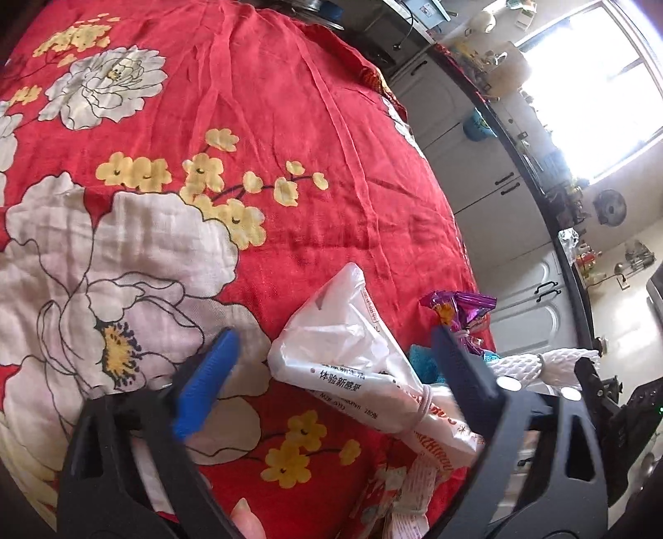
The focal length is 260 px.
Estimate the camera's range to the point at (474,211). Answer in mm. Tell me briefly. 1278 mm from the camera.
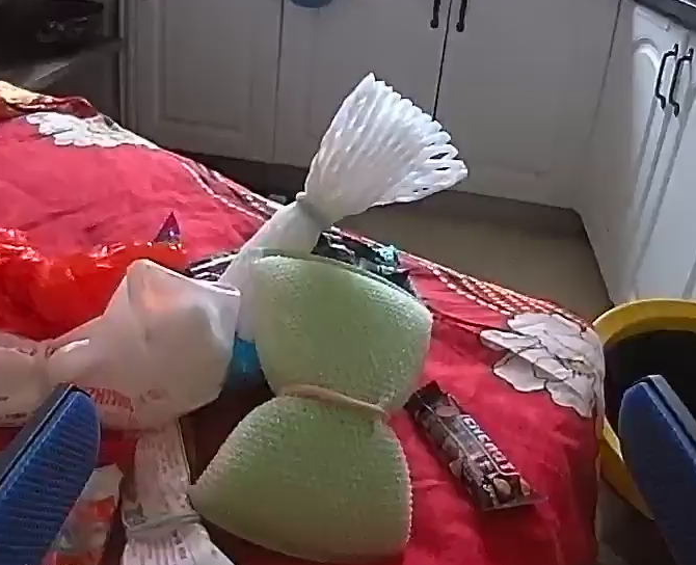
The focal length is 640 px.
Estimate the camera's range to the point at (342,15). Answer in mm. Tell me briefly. 1467 mm from the camera.
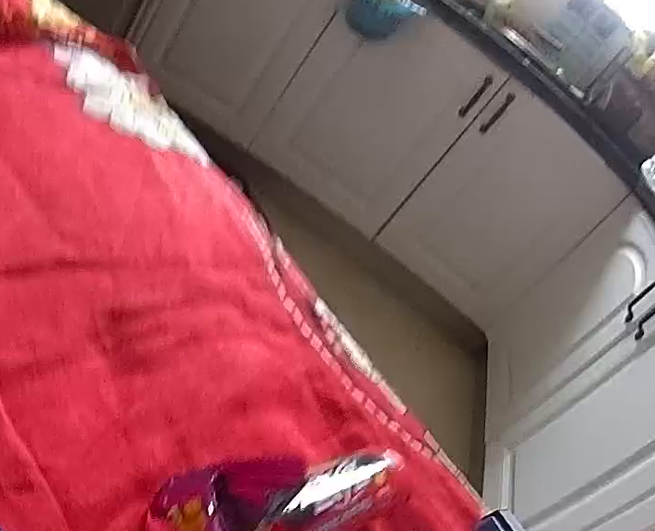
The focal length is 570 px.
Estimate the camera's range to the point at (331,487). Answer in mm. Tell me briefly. 211 mm from the camera.
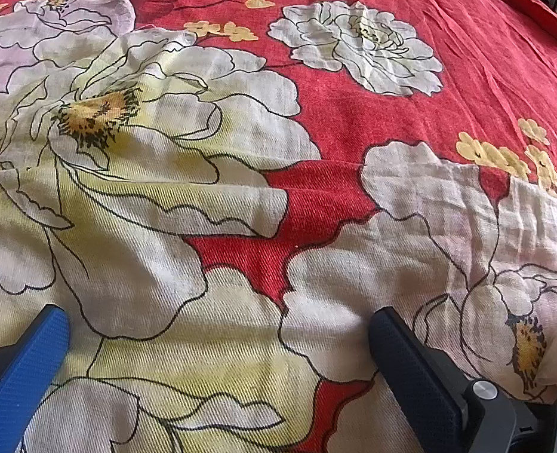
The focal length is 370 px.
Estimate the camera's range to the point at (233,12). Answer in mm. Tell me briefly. 203 mm from the camera.
